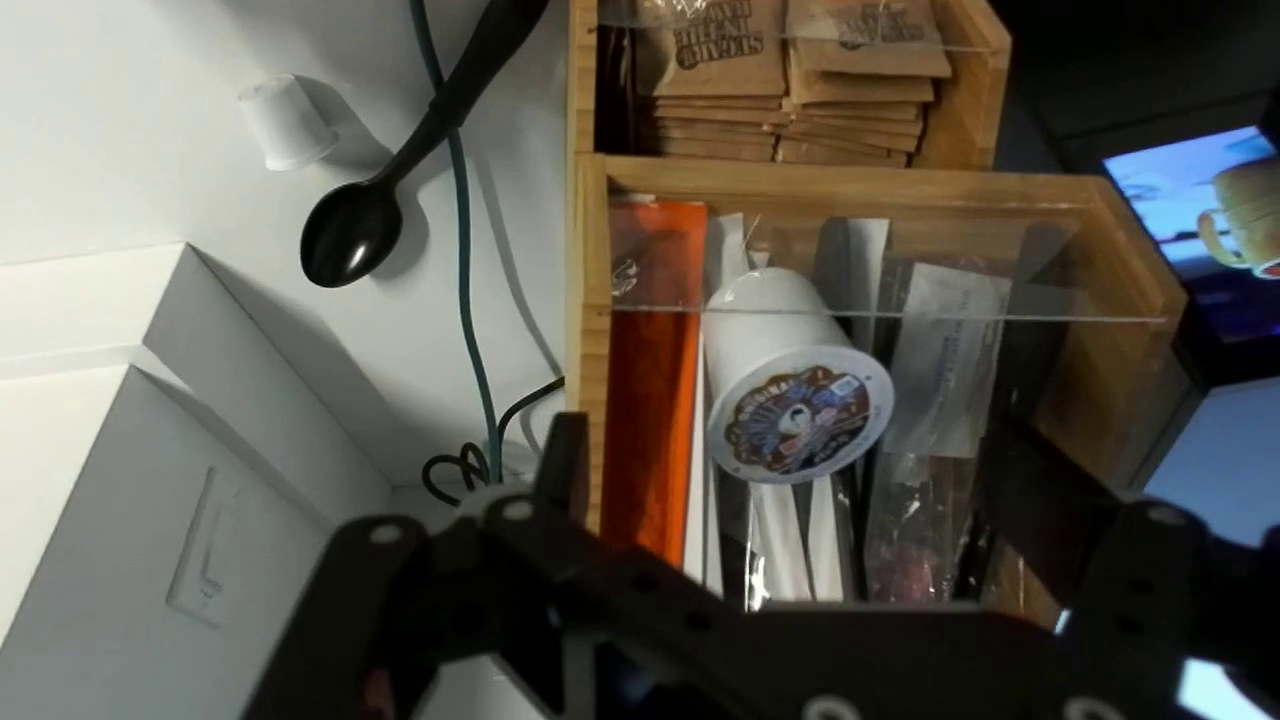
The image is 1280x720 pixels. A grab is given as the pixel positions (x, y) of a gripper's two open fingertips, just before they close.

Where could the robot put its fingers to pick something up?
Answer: [[224, 82], [355, 143]]

